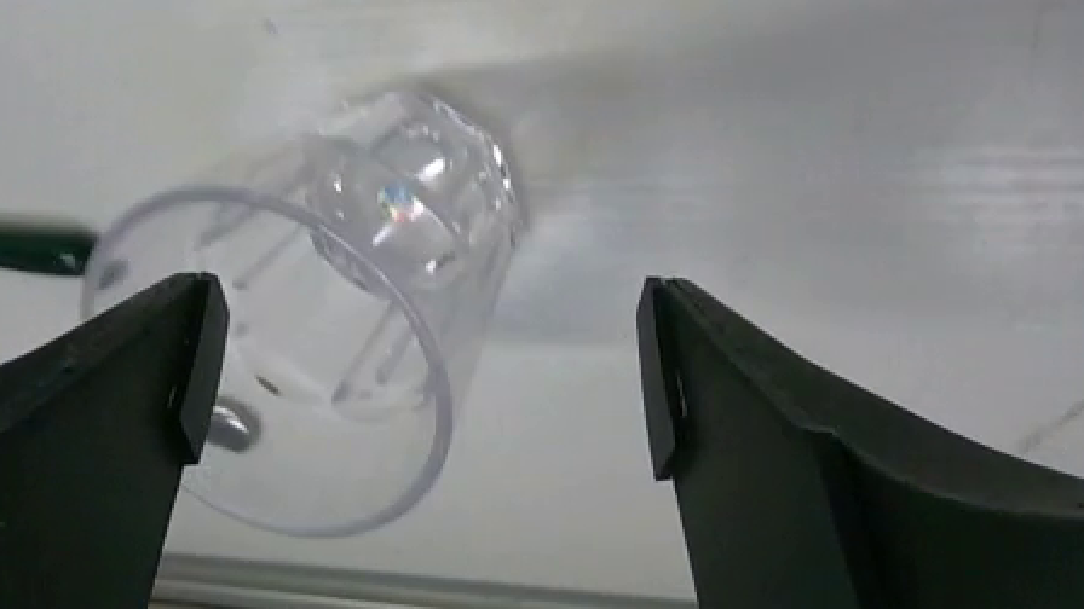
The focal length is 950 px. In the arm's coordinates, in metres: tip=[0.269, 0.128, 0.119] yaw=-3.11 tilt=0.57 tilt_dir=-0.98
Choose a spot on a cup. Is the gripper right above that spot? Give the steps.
Cup: pixel (335, 329)
Spot straight below the gripper: (577, 101)
Gap right in the image ≈ -0.072 m
Gap up in the image ≈ -0.081 m
Image right, in the arm's axes = (cos(yaw), sin(yaw)) = (cos(-3.11), sin(-3.11)) = (-1.000, -0.032)
Image up, in the arm's axes = (-sin(yaw), cos(yaw)) = (0.032, -1.000)
Move = gap right × image right + gap up × image up = -0.072 × (-1.000, -0.032) + (-0.081) × (0.032, -1.000) = (0.069, 0.083) m
Target = tip + move = (0.269, 0.128) + (0.069, 0.083) = (0.338, 0.211) m
Length of the move = √(0.069² + 0.083²) = 0.108 m
Lined up (within 0.02 m)? 0.108 ≥ 0.02, so no
